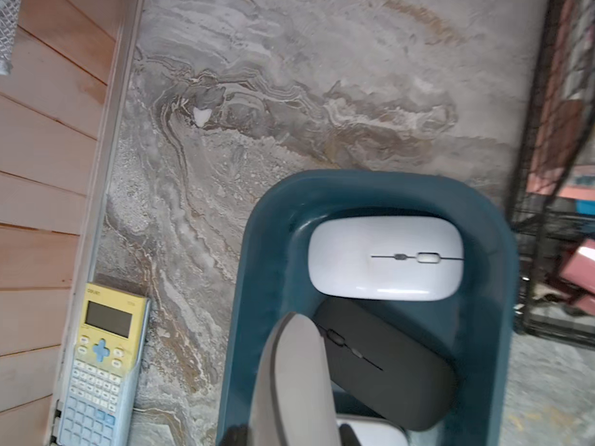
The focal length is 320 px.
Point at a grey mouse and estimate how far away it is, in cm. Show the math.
Pixel: (394, 375)
Edges: (358, 399), (401, 331)
Size in pixels = √((401 − 358)² + (399 − 331)²) = 80 px
Physical size ≈ 5.6 cm
Distance from the camera = focal length × physical size / size in pixels = 320 × 5.6 / 80 = 22.4 cm
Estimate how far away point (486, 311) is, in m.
0.193
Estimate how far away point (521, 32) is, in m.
0.230
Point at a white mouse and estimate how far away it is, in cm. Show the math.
Pixel: (378, 256)
Edges: (308, 256), (463, 259)
Size in pixels = √((463 − 308)² + (259 − 256)²) = 155 px
Physical size ≈ 10.8 cm
Distance from the camera = focal length × physical size / size in pixels = 320 × 10.8 / 155 = 22.3 cm
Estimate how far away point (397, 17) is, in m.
0.259
